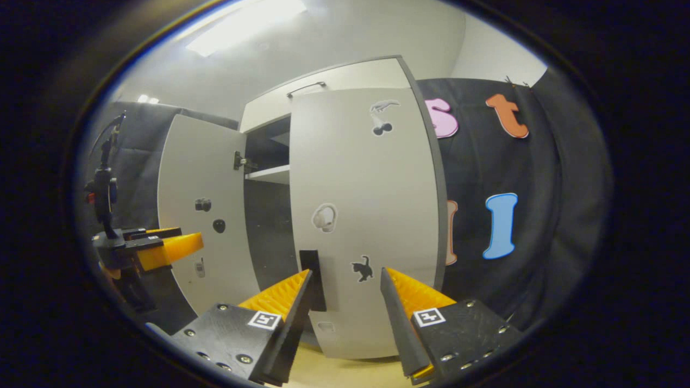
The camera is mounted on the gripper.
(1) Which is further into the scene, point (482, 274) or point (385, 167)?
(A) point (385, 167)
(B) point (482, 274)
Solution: B
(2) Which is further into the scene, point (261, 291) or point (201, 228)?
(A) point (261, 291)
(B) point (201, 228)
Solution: A
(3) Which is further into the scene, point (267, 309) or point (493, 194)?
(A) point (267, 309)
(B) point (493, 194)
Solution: B
